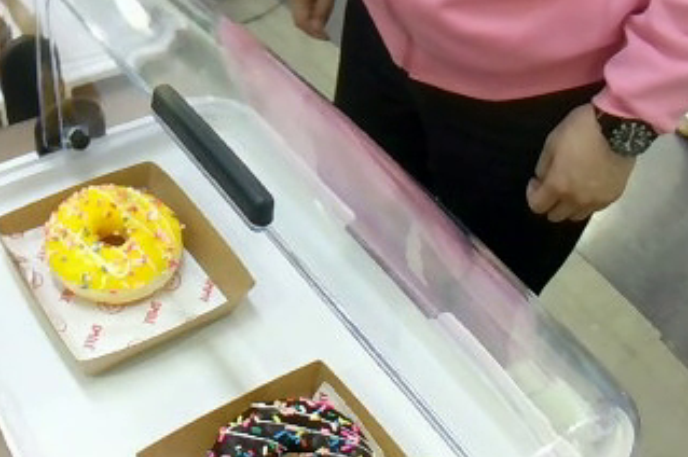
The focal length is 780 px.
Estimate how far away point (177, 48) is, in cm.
47.6
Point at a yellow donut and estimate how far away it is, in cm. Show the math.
Pixel: (113, 240)
Edges: (46, 244), (182, 244)
Size in pixels = 182 - 46 = 136 px
Physical size ~ 9.2 cm
Distance from the camera = focal length * physical size / size in pixels = 780 * 9.2 / 136 = 52.8 cm
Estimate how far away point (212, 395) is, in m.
0.478
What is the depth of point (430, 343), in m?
0.349
